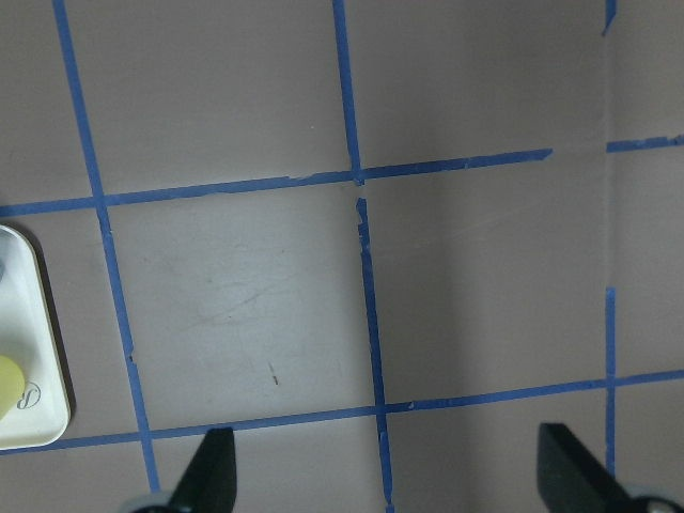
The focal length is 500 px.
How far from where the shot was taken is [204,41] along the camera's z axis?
436 millimetres

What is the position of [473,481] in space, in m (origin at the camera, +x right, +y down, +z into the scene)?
(0.138, 0.239, 0.530)

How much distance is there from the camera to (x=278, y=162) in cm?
45.9

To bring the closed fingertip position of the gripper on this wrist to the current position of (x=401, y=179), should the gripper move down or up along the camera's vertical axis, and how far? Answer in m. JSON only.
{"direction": "up", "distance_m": 0.132}

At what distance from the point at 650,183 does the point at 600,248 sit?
7.7cm

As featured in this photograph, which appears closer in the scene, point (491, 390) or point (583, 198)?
point (583, 198)

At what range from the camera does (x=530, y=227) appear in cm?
48.0

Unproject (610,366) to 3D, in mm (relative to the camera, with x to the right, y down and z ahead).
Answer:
(275, 111, 511)

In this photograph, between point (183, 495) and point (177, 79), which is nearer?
point (183, 495)

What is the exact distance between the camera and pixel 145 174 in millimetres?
456

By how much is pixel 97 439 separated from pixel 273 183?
0.318 metres

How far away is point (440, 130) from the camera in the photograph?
45.9 cm

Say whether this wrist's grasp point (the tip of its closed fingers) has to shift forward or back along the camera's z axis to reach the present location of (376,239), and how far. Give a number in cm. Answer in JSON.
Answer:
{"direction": "forward", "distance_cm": 31.6}

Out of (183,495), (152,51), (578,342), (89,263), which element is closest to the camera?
(183,495)

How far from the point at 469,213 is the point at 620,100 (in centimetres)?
17.2

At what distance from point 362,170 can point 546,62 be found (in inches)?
7.61

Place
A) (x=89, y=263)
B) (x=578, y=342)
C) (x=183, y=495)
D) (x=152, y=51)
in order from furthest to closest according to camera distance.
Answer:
(x=578, y=342)
(x=89, y=263)
(x=152, y=51)
(x=183, y=495)

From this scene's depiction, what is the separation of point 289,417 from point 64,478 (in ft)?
0.793

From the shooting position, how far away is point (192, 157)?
45.5 cm

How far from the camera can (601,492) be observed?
110 mm

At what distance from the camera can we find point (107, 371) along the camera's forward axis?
0.490 metres

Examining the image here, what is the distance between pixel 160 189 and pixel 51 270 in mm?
132

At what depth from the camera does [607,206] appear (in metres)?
0.480

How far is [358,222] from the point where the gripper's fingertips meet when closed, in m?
0.325

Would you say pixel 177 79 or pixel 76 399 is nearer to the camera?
pixel 177 79

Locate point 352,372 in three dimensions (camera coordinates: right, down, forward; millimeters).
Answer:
(7, 115, 501)

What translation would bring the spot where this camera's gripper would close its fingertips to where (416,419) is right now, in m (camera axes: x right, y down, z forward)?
(0.062, 0.109, 0.354)
